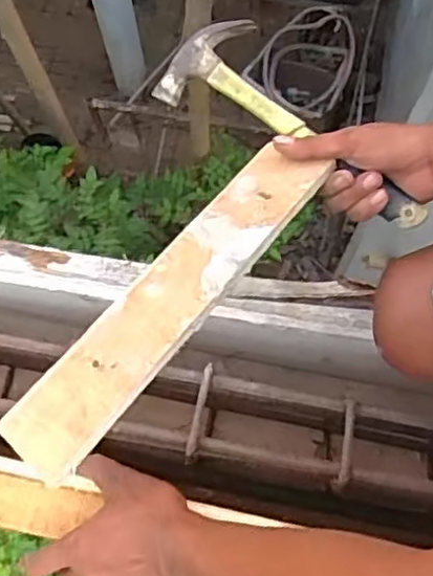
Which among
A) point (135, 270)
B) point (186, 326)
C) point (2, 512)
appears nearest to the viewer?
point (186, 326)

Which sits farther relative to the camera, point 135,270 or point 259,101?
point 135,270

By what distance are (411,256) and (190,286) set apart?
204 millimetres

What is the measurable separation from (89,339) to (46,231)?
54.18 inches

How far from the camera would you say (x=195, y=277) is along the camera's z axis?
547 millimetres

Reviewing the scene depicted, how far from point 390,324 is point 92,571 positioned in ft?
1.021

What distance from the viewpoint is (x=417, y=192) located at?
567 mm

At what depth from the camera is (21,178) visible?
2186 mm

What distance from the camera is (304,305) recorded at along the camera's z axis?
69.5 centimetres

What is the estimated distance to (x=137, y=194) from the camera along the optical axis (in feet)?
7.559

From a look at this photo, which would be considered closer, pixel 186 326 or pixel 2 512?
pixel 186 326

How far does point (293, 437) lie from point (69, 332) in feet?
1.103

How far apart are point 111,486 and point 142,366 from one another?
0.415ft

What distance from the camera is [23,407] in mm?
529

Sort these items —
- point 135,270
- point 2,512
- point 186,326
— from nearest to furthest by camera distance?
point 186,326 → point 2,512 → point 135,270

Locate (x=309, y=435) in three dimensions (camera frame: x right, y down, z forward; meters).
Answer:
(0.125, 0.190, 0.921)

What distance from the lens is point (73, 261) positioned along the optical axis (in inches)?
28.28

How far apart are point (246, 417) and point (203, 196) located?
149.9cm

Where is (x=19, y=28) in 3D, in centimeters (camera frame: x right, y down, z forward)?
(-60.2, -79.0, 194.0)

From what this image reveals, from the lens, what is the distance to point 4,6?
5.925 ft

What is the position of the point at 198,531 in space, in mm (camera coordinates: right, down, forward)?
(-12, 170, 509)

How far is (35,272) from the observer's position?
702 mm
